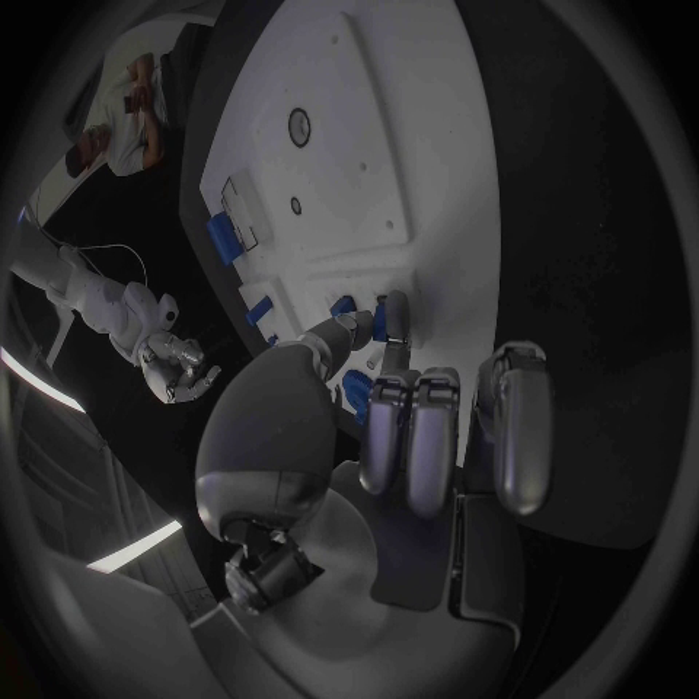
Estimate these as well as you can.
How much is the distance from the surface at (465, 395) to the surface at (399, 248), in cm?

About 11.0 cm.

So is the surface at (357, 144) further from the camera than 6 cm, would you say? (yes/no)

Yes.

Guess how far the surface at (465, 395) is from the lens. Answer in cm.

About 15.1 cm.

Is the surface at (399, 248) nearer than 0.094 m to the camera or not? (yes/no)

No.

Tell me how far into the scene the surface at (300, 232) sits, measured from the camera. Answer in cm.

About 15.4 cm.

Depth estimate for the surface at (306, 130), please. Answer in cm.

About 9.8 cm.

